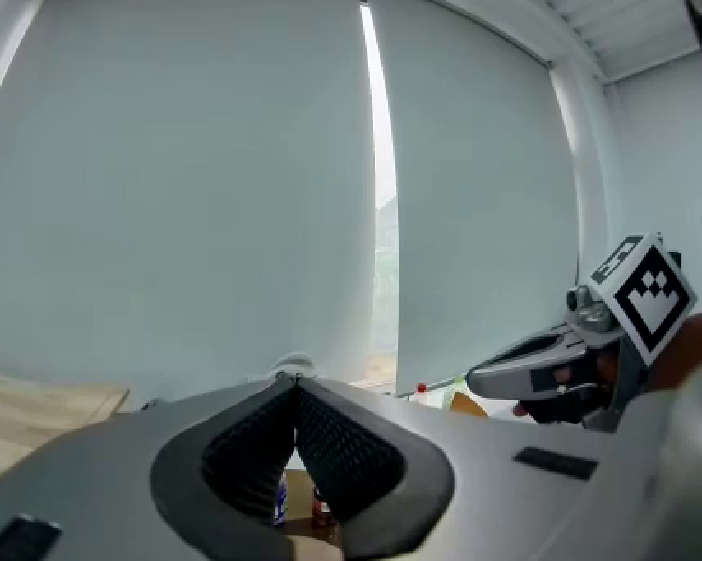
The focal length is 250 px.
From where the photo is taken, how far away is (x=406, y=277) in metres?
0.990

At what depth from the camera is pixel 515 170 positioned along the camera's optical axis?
1.225 metres

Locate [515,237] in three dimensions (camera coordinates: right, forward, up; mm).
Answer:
(892, 1261, 209)

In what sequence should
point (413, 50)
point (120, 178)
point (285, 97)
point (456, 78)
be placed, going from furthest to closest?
point (456, 78), point (413, 50), point (285, 97), point (120, 178)

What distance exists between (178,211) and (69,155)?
0.504 meters

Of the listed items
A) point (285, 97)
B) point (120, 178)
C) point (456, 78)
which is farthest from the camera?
point (456, 78)

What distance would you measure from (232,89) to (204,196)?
421mm

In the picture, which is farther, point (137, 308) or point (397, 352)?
point (397, 352)

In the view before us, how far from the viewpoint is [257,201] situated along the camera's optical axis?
766 millimetres

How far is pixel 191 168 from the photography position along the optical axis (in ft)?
2.157

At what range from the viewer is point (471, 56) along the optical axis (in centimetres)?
105.2

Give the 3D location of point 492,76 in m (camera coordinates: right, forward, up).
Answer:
(0.891, 1.126, 1.132)

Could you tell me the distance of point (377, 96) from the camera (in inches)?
34.81

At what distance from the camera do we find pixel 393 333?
1.017m

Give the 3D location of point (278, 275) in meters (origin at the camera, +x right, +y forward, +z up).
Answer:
(-0.248, 0.833, 0.015)

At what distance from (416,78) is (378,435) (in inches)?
51.45

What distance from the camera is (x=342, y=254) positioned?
0.921m

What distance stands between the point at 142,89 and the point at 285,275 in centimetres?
88.7

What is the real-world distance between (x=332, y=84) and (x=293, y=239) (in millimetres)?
647

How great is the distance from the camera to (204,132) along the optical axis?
0.655 metres

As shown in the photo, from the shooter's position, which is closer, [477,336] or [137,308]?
[137,308]

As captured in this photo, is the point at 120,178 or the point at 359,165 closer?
the point at 120,178

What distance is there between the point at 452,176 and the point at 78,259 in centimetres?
152.2
